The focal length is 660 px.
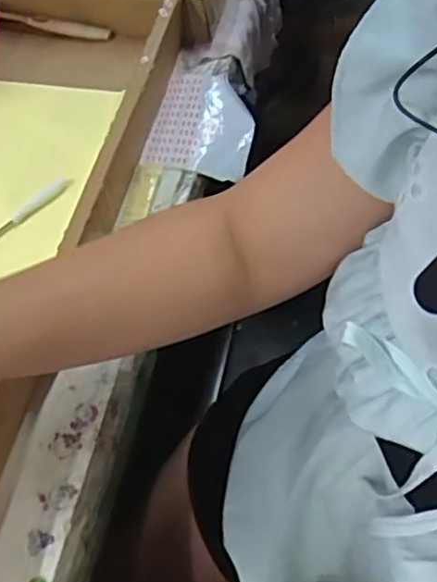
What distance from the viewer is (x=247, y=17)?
0.65 meters

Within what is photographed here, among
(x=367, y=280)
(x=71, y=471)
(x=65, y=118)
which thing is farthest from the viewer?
(x=65, y=118)

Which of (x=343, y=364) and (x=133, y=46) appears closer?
(x=343, y=364)

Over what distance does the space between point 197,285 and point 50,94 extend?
1.005 ft

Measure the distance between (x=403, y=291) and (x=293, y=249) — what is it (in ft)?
0.30

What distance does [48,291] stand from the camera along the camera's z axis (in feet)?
1.09

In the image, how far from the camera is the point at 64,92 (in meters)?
0.58

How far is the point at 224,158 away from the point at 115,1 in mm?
186

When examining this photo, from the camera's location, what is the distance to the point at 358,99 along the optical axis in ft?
0.89

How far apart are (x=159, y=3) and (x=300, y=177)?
0.32 metres

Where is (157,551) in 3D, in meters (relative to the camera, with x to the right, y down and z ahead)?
(-0.054, 0.234, 0.620)

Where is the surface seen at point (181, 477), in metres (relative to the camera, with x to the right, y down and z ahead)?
(-0.033, 0.166, 0.611)

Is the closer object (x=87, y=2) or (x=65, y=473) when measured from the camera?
(x=65, y=473)

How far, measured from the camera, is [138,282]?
35.7cm

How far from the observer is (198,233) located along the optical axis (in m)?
0.39

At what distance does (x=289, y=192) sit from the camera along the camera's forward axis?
36.6 centimetres

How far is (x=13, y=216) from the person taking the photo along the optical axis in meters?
0.51

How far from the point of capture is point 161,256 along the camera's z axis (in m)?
0.37

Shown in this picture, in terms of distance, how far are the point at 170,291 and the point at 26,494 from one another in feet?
0.55

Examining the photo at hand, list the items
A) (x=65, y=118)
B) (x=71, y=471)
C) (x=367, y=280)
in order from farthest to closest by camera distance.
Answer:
(x=65, y=118) → (x=71, y=471) → (x=367, y=280)

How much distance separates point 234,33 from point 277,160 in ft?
1.00

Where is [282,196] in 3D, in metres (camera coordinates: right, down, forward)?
(0.036, -0.054, 0.370)
